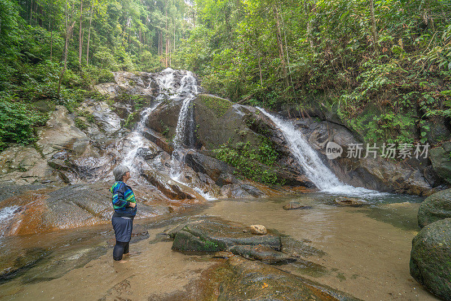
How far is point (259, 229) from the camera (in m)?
3.398
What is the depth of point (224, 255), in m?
2.826
